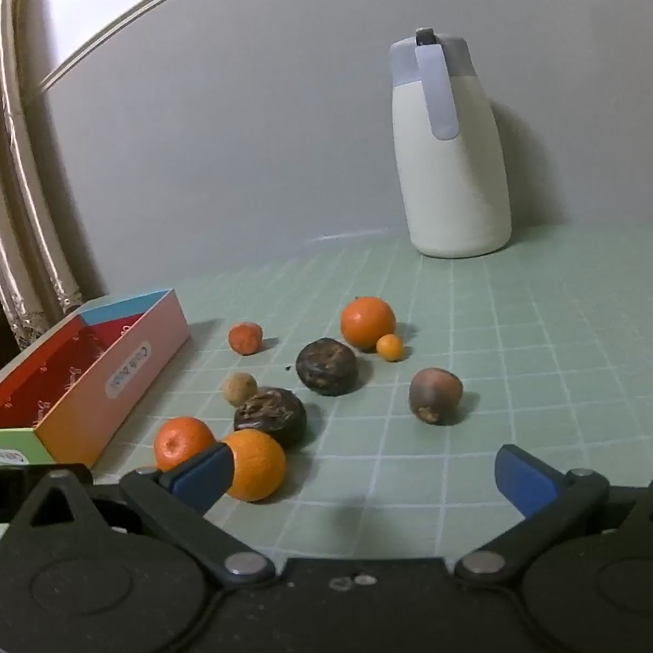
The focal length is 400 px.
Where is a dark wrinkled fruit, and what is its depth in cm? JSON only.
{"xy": [326, 364], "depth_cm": 27.3}
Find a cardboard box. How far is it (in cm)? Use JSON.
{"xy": [64, 400], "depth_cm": 23.5}
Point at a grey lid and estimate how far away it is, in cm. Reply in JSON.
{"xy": [404, 63], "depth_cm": 36.2}
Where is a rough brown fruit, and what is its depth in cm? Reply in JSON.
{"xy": [239, 386], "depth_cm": 27.6}
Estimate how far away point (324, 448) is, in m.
0.23
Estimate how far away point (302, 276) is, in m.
0.52
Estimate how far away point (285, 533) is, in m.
0.18
